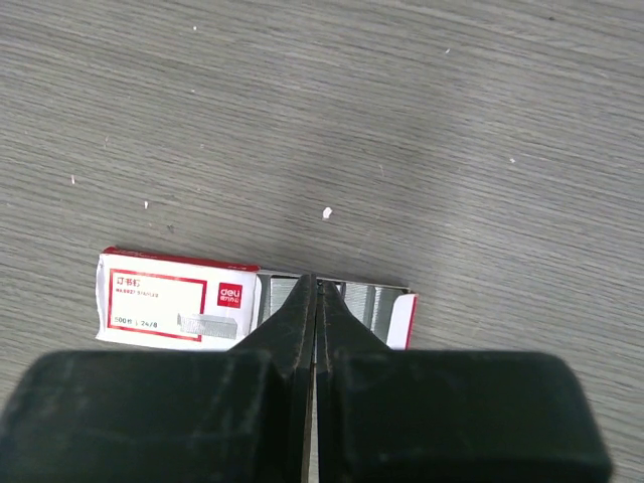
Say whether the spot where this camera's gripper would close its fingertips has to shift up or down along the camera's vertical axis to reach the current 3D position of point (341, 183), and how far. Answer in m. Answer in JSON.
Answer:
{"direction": "up", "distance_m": 0.043}

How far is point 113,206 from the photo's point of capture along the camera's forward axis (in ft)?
0.57

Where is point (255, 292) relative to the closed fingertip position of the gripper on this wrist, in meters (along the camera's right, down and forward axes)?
(-0.026, 0.003, 0.015)

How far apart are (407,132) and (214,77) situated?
8.5 cm

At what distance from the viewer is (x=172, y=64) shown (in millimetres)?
167

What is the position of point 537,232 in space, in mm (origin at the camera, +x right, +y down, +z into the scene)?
(93, -4, 169)

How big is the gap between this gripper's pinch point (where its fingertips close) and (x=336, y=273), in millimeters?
27

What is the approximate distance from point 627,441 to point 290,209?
7.29 inches

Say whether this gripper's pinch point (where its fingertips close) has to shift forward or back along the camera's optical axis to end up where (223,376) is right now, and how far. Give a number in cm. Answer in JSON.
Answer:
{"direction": "back", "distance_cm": 11.7}

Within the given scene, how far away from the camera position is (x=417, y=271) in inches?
6.81

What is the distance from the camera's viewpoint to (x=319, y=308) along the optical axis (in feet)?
0.37

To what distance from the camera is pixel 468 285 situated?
173mm

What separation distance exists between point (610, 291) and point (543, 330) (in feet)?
0.11

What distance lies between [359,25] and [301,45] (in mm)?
26

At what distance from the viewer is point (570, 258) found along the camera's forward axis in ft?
0.56

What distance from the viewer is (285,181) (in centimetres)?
17.1

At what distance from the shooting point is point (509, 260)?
17.1 cm

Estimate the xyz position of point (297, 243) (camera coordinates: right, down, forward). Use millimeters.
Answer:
(-12, 1, 174)

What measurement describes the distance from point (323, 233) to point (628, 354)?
0.15m

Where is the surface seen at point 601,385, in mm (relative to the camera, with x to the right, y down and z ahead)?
(125, 65, 176)

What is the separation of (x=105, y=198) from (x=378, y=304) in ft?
0.43

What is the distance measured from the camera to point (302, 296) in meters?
0.12
